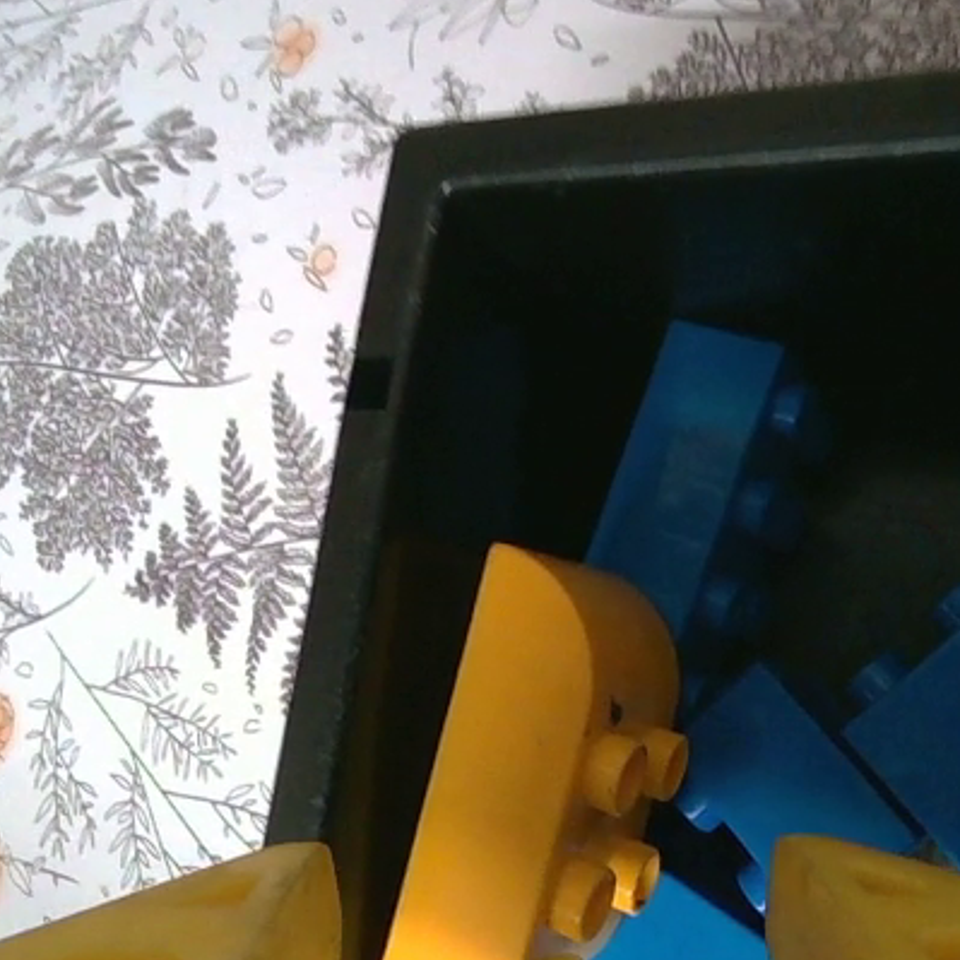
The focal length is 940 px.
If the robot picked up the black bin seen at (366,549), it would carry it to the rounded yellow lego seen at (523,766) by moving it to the right in the frame.
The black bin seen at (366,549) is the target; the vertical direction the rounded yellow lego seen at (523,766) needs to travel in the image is up.
